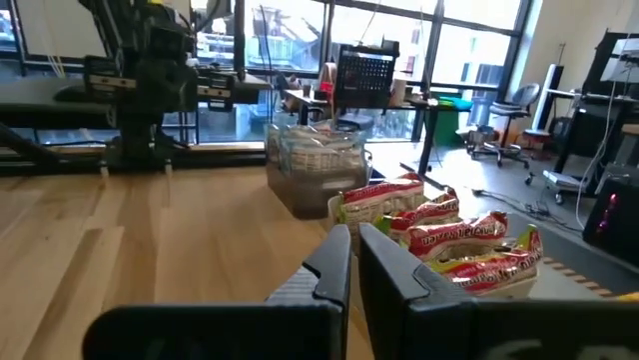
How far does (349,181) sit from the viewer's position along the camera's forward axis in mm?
493

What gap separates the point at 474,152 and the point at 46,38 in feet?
15.369

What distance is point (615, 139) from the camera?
267.5cm

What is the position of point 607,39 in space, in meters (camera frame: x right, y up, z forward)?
(2.610, 1.307, 2.977)

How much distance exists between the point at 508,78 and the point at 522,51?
1.327 ft

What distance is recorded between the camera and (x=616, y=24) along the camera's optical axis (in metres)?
4.028

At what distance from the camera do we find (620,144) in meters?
2.493

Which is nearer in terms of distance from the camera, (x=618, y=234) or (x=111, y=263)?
(x=111, y=263)

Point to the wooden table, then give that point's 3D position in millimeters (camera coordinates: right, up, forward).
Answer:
[131,240], at (-249, -77, 412)

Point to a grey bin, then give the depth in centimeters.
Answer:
(319, 195), 49.4 centimeters

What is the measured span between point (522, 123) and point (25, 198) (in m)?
5.247

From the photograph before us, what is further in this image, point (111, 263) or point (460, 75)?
point (460, 75)

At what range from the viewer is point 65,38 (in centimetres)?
233.3

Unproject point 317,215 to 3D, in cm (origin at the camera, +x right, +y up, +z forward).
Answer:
(-1.4, -5.5, 51.2)

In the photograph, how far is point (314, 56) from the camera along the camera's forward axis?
12.038 ft

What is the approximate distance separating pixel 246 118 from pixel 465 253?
359.7cm

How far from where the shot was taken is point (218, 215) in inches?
19.57

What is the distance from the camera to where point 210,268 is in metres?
0.376

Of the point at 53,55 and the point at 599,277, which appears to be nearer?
the point at 599,277
